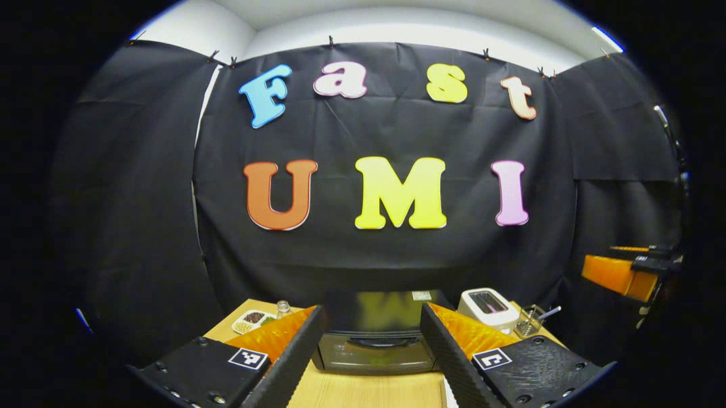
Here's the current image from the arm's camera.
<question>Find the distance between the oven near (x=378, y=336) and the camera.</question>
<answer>The camera is 32.6 centimetres from the oven near (x=378, y=336).</answer>
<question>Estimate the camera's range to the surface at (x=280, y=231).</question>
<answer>That's 76.0 centimetres.</answer>
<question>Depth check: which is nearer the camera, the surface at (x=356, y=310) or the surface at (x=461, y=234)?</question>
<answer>The surface at (x=356, y=310), it seems.</answer>
